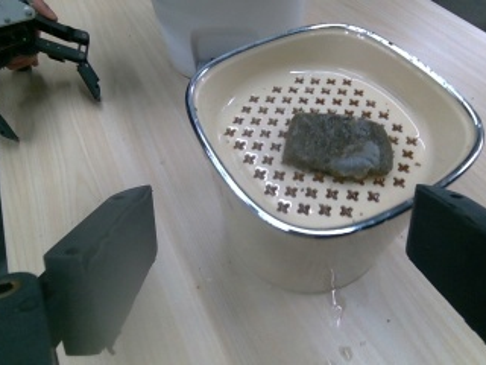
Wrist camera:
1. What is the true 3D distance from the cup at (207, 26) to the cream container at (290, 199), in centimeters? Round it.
23 centimeters
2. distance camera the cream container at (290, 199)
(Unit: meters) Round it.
0.18 meters
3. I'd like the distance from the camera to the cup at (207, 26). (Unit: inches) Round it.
13 inches
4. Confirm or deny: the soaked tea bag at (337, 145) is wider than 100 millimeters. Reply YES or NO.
NO
